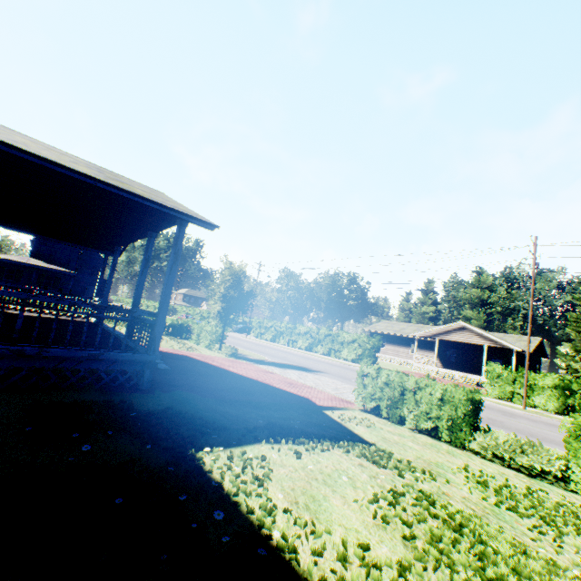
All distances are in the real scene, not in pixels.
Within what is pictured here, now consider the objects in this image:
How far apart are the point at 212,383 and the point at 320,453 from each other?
208 inches

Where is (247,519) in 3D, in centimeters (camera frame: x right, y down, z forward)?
(-44, 236, 299)

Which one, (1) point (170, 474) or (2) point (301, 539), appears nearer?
(2) point (301, 539)

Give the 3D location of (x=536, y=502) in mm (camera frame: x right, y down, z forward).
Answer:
(4971, 4276, 5859)

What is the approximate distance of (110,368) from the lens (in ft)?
21.1

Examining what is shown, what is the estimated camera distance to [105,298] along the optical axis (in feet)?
41.6

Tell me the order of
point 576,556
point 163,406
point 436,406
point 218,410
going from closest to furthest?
point 576,556
point 163,406
point 218,410
point 436,406

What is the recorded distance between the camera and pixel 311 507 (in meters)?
3.38

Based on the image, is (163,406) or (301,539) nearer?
(301,539)

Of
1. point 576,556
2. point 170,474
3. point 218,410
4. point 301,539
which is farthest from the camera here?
point 218,410

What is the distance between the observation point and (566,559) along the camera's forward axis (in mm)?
3885

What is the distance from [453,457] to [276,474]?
6.34 m

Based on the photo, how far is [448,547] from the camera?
2.98 metres

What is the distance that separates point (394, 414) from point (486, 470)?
11.3 feet

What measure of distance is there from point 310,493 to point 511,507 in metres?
4.00

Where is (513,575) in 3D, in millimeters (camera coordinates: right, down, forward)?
(2132, 2723, 2779)

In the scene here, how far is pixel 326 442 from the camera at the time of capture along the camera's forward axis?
559cm

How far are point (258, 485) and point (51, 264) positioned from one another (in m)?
47.6

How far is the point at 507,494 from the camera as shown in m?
5.96

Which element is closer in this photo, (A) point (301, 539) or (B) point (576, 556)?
(A) point (301, 539)

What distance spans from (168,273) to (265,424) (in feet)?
13.8

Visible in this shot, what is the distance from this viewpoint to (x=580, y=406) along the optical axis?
1872cm

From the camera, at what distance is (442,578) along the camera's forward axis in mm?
2631
